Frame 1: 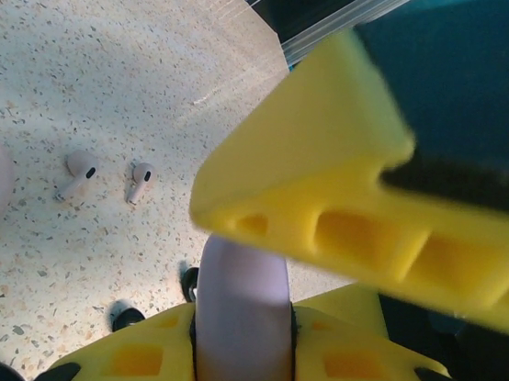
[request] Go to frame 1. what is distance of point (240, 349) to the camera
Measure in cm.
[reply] 6.5
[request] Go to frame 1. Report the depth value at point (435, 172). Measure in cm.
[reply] 3.7
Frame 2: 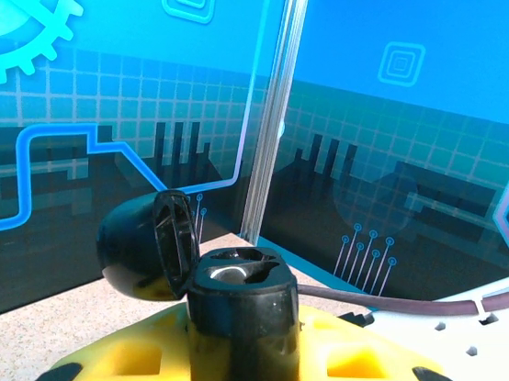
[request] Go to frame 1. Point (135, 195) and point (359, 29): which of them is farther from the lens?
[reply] point (135, 195)
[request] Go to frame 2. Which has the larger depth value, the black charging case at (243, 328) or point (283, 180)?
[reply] point (283, 180)
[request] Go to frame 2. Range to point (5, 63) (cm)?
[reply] 44.1
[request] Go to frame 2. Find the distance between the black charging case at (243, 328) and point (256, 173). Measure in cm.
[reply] 86.7
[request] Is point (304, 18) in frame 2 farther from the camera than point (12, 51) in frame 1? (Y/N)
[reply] Y
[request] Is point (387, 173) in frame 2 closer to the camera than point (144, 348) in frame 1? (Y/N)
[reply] N
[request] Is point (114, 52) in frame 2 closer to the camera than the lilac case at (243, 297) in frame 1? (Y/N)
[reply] N
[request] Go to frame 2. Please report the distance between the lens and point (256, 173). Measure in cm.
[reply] 92.1
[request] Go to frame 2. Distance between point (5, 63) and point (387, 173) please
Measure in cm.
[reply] 67.3
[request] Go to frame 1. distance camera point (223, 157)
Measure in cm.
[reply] 6.1
